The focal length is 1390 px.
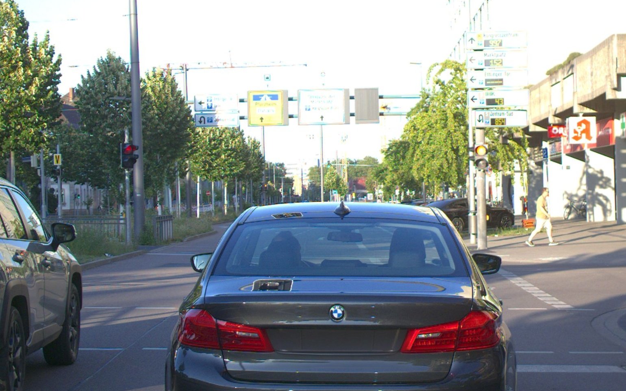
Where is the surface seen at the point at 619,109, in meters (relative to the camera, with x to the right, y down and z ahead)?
(12.08, -3.39, 54.97)

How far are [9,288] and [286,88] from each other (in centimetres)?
6603

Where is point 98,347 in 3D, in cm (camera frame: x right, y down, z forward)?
(-211, 148, 1366)

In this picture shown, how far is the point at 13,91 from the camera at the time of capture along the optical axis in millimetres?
34174

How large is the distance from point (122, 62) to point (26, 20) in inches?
671

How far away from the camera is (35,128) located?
34.4 m

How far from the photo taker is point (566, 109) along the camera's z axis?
61431 millimetres

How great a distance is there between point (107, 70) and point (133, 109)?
1.90m

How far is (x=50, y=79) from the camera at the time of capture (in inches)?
1327

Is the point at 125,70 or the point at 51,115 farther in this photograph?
the point at 125,70

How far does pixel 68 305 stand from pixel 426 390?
5.67m

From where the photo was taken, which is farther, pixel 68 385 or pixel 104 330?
pixel 104 330

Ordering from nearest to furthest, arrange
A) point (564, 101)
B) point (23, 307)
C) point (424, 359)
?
point (424, 359) → point (23, 307) → point (564, 101)

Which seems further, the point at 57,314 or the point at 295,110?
the point at 295,110

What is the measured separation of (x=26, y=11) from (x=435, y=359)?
97.8ft

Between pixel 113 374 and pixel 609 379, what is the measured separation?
4.16 metres

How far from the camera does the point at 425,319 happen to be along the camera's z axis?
6.47m

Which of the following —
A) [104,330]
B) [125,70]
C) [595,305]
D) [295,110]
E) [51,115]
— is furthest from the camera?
[295,110]

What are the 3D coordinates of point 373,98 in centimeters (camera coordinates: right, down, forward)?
(326, -518, 7472)

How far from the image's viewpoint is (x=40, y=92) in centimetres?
3363

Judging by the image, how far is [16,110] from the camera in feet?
111

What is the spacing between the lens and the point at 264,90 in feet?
246

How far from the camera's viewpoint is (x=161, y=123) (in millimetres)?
52171
